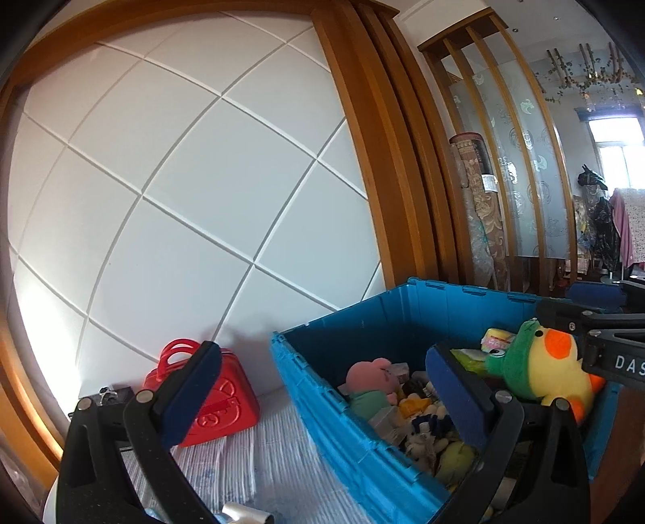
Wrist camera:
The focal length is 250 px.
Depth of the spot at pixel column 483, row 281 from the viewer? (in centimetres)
104.4
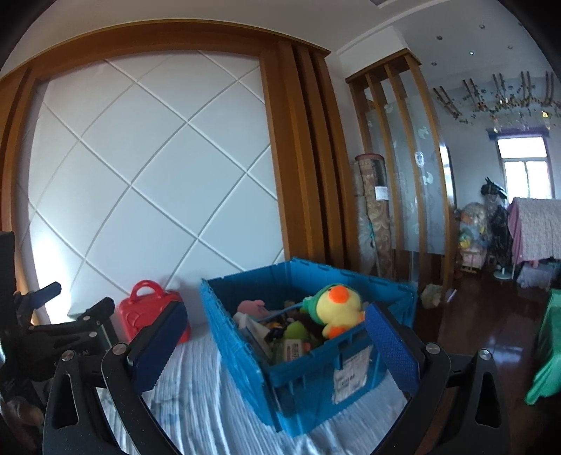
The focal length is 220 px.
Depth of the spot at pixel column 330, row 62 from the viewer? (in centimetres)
138.1
